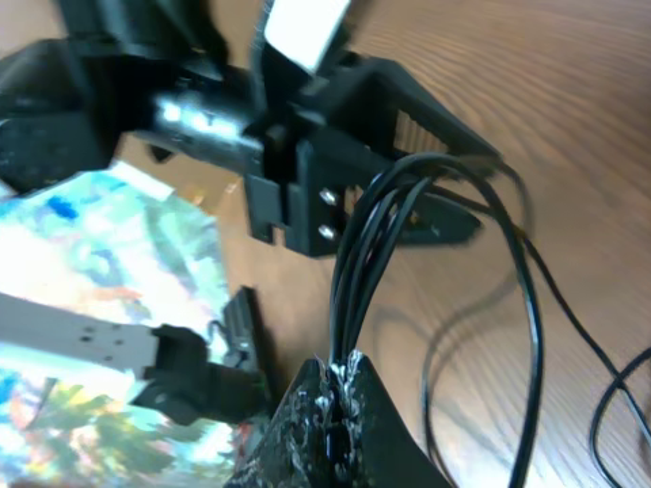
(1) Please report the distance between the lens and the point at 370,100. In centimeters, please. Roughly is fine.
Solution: 22 centimeters
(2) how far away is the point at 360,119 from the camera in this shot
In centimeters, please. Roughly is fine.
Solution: 22 centimeters
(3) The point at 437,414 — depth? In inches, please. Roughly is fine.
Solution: 15 inches
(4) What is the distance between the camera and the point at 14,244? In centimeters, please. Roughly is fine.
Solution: 94 centimeters
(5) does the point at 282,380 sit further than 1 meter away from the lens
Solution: nope
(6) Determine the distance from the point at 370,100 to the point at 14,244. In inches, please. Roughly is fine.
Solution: 39 inches
